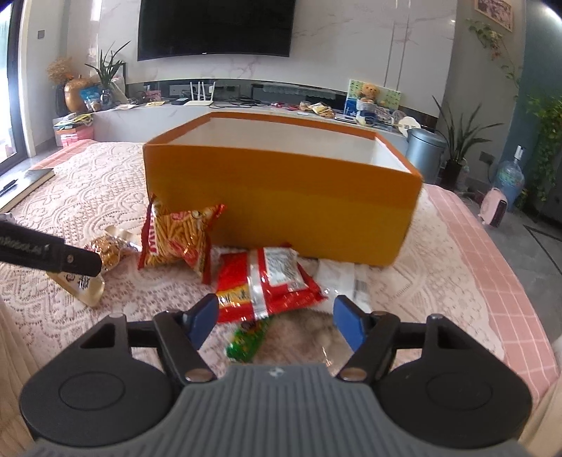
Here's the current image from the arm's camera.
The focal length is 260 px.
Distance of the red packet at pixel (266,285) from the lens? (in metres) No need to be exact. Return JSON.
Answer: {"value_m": 0.20}
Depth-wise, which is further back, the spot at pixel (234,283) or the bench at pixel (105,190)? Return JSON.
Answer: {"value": "bench at pixel (105,190)"}
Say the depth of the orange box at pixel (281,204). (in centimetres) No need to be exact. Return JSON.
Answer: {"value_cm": 26}
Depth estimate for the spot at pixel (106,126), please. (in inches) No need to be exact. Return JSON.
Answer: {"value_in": 66}
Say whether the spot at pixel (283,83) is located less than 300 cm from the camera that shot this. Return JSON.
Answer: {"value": true}
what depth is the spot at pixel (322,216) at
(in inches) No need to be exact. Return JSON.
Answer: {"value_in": 10}
